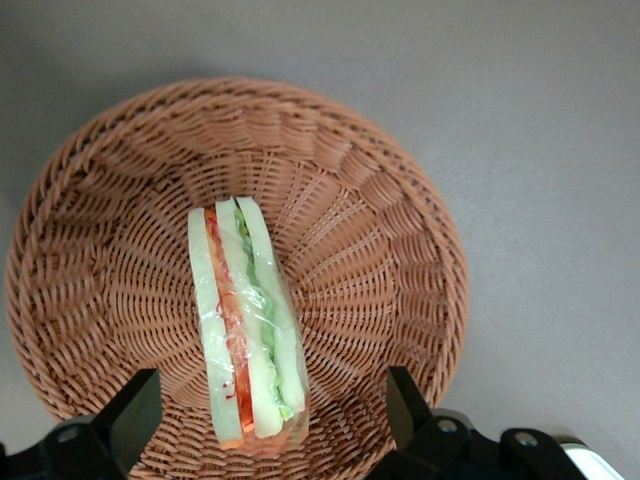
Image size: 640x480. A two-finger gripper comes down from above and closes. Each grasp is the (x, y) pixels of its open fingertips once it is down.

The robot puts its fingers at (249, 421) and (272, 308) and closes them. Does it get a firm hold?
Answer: No

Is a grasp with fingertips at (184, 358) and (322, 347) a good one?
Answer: Yes

